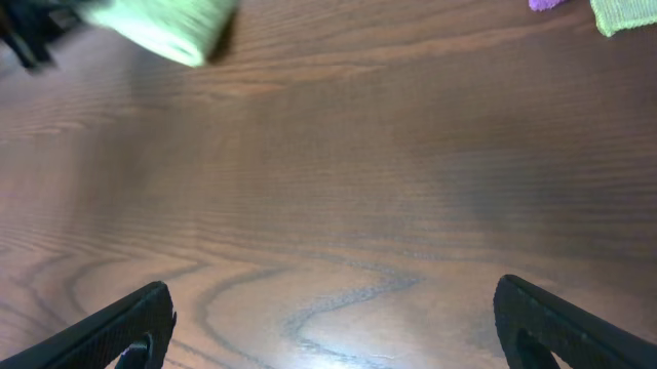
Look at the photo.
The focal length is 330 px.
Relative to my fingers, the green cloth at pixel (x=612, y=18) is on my right.
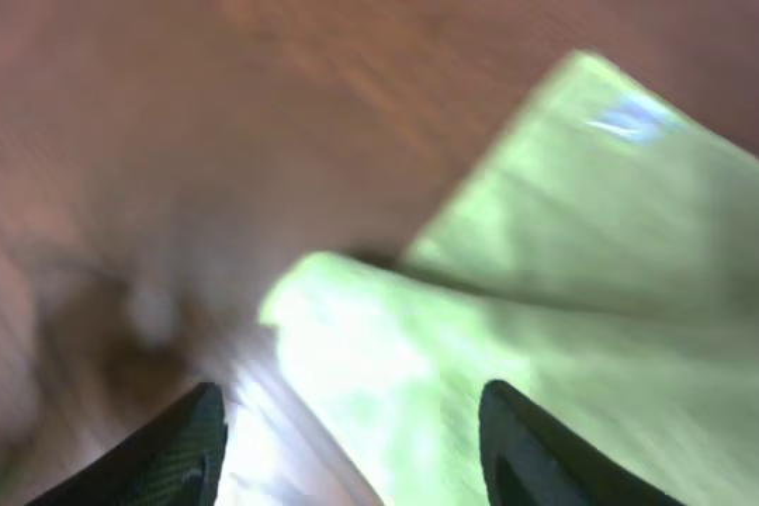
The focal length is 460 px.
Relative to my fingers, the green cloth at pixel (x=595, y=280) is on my right.
